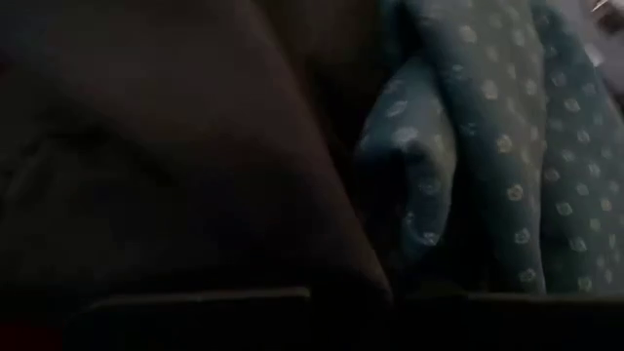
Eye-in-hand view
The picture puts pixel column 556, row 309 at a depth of 1.4 inches.
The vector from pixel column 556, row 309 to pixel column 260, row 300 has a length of 1.3 inches.
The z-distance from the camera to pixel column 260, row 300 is 1.4 inches.
